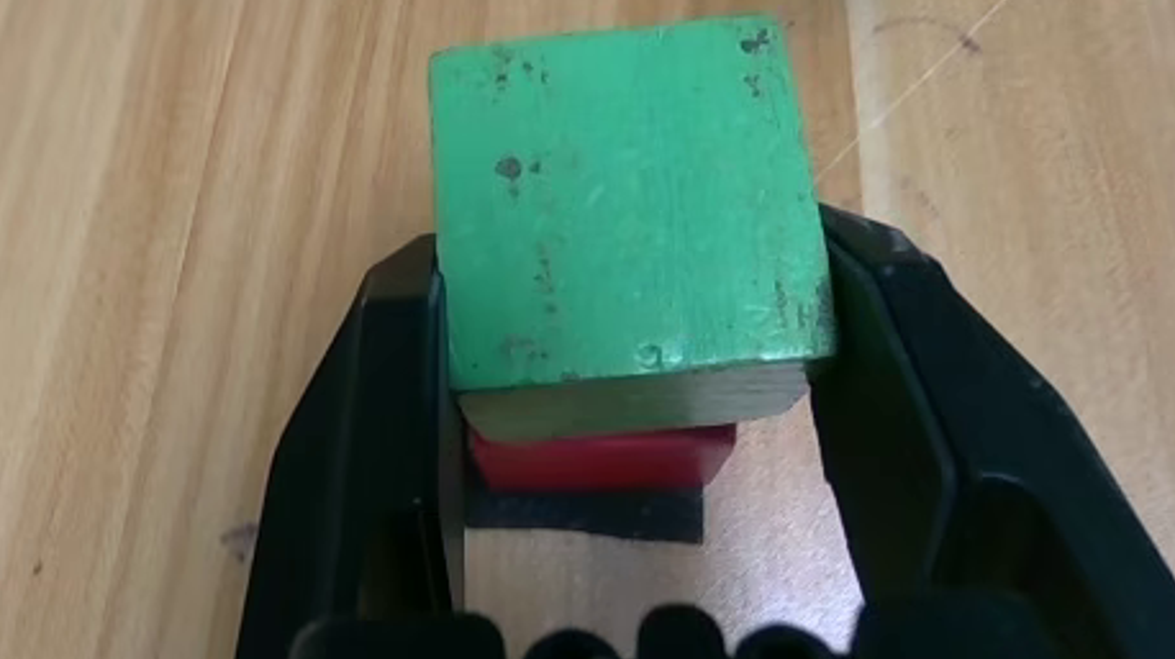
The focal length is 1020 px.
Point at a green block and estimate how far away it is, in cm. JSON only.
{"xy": [624, 191], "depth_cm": 11.3}
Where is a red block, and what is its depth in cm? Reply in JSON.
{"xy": [670, 460], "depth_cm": 16.9}
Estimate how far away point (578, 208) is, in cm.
11.3
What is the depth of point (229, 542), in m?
0.190
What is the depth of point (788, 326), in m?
0.106
